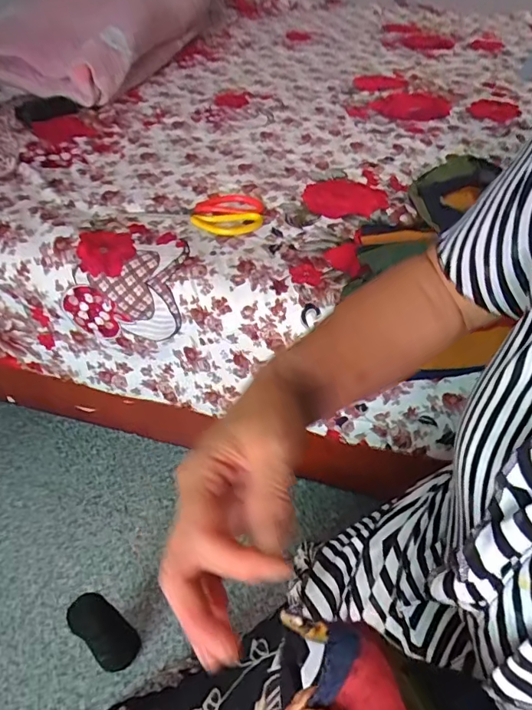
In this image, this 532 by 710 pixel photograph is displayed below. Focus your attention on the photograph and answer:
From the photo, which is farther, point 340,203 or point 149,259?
point 340,203

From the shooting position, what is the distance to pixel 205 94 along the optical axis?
1.066 meters

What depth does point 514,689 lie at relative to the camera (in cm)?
18.2

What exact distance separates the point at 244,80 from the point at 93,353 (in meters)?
0.836

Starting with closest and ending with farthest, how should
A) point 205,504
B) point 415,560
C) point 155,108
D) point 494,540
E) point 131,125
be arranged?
point 494,540 < point 205,504 < point 415,560 < point 131,125 < point 155,108

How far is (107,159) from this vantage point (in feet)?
2.739

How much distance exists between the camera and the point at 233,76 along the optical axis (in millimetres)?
1209

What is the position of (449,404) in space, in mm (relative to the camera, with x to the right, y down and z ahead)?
(225, 61, 600)

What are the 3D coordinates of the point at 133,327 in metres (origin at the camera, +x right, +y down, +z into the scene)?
(-0.178, -0.037, 0.654)

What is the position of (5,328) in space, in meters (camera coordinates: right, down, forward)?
(-0.386, -0.039, 0.725)

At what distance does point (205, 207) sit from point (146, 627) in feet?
2.175

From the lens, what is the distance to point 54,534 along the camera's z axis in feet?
2.904

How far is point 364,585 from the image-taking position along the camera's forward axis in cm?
36.2

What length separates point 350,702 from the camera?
0.172 metres

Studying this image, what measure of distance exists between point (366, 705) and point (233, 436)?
0.125m

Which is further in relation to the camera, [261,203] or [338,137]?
[338,137]

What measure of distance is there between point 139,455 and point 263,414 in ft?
2.625

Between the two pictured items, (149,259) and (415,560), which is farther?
(149,259)

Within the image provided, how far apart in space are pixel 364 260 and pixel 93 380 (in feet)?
1.460

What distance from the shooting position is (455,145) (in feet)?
2.981

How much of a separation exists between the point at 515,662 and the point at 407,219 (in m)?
0.627

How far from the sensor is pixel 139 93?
1054mm

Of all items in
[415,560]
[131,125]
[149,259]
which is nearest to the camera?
[415,560]
